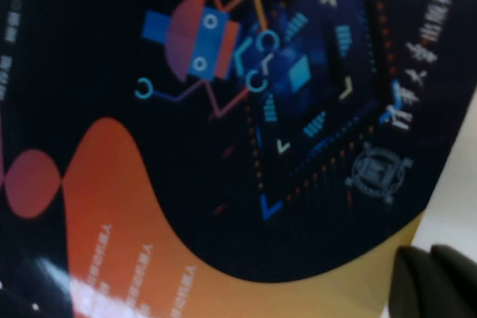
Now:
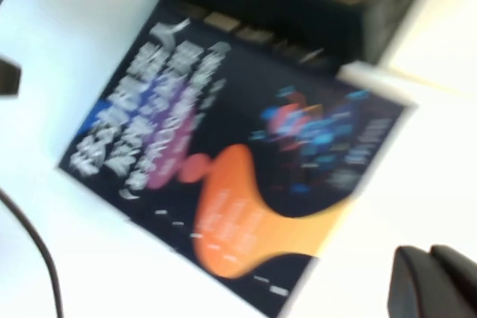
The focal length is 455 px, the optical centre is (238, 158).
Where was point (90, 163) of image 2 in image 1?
out of view
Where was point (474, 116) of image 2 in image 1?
out of view
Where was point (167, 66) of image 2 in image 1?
out of view
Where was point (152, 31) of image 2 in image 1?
out of view
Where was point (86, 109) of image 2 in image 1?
out of view
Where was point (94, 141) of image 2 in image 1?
out of view
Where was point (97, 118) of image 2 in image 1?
out of view
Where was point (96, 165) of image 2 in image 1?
out of view
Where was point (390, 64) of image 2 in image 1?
out of view
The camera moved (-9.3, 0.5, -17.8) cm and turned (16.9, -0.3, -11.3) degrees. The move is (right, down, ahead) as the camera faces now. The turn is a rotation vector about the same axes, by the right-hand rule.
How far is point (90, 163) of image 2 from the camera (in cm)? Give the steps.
Match in image 1: out of view, so can't triangulate
Depth ≈ 40.3 cm
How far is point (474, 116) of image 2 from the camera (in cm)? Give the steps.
Match in image 1: out of view, so can't triangulate
Depth ≈ 33.4 cm
